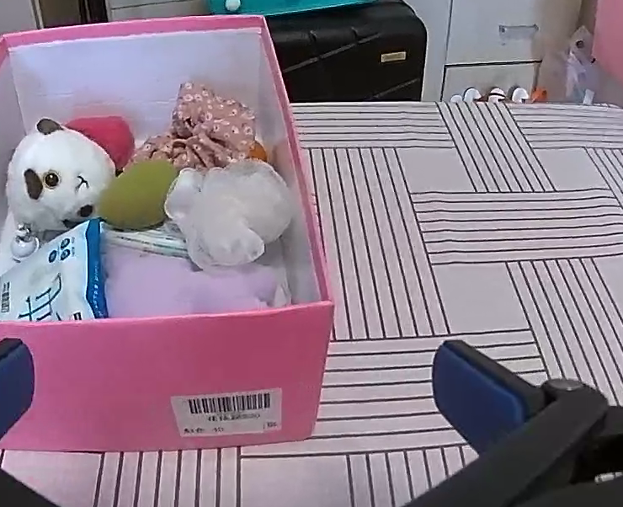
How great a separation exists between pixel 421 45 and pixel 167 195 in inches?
32.08

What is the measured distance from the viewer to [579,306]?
1.287 feet

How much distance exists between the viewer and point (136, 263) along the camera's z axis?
0.36 m

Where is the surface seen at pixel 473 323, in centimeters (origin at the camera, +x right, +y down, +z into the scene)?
(10.1, 4.4, 38.0)

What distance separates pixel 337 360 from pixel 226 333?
12.9 centimetres

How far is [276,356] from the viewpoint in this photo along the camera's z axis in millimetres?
257

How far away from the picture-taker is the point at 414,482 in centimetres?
30.2

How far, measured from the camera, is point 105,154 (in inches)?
15.41

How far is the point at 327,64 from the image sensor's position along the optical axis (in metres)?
1.01

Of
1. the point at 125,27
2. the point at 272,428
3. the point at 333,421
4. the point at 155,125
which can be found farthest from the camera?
the point at 155,125

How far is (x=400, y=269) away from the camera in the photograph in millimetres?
413

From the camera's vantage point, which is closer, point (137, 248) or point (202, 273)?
point (202, 273)

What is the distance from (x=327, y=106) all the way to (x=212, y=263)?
262 millimetres

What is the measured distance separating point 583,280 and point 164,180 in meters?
0.29

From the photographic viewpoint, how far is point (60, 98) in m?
0.45

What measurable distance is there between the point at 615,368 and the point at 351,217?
21.1 centimetres

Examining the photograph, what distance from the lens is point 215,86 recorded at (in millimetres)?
467

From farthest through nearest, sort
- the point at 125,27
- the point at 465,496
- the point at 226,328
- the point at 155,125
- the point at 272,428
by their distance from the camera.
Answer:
the point at 155,125 > the point at 125,27 > the point at 272,428 > the point at 226,328 > the point at 465,496

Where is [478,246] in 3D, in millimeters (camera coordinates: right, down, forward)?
(117, -4, 431)

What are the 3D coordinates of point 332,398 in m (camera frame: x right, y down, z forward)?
(0.012, 0.079, 0.338)

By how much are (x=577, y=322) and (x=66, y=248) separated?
1.049 feet

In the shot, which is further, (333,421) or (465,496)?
(333,421)

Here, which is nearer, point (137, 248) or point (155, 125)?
point (137, 248)
